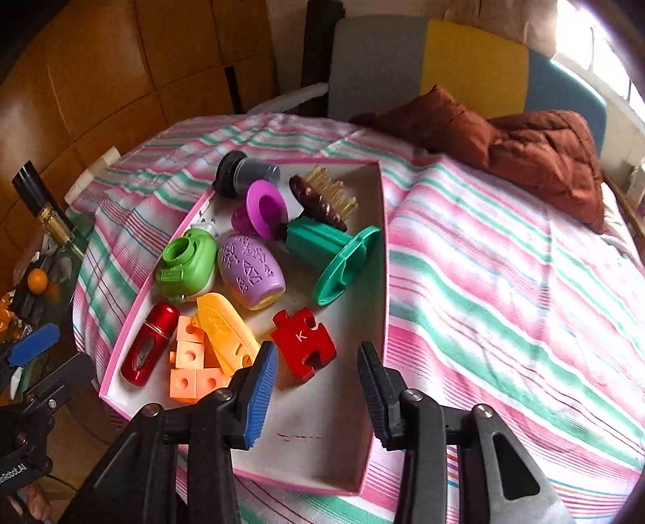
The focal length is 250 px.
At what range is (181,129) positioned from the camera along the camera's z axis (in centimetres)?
58.2

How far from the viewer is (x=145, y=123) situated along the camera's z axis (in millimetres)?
658

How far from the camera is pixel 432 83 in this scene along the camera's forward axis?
1.931 ft

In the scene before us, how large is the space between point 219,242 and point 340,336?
0.155 metres

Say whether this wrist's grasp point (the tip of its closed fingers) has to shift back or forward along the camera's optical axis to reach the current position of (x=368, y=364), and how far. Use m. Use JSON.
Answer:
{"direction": "back", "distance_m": 0.030}

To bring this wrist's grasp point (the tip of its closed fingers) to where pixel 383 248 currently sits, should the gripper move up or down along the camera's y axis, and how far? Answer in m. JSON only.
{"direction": "up", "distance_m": 0.061}

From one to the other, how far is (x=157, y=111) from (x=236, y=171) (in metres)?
0.909

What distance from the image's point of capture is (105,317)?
196 mm

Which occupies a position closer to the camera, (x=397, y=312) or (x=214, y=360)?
(x=214, y=360)

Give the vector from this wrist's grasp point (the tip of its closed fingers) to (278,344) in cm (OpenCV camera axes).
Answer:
(-2.6, 0.4, 2.5)

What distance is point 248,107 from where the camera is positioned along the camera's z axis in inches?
40.89

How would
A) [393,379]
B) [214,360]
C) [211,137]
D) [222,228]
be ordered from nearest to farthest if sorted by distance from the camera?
[393,379] < [214,360] < [222,228] < [211,137]

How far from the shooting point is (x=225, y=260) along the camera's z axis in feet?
0.610

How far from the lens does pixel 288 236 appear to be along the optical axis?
19.3 centimetres

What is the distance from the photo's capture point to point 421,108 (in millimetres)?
288

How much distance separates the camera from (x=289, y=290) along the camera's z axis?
0.644 ft

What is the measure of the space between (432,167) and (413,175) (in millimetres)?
32

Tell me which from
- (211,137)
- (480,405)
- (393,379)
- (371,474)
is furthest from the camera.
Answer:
(211,137)

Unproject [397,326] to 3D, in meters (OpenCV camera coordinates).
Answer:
(0.057, 0.032, 0.168)

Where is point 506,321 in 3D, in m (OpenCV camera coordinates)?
(0.164, 0.035, 0.168)

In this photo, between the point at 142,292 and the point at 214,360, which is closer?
the point at 214,360

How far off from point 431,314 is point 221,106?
50.71 inches

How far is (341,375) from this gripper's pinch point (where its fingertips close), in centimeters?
3.8

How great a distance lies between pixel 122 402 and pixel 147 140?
873 mm

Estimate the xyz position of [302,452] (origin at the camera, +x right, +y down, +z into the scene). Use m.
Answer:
(-0.009, 0.105, 0.126)

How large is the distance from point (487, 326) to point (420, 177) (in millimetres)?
207

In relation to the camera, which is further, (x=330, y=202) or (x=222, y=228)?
(x=222, y=228)
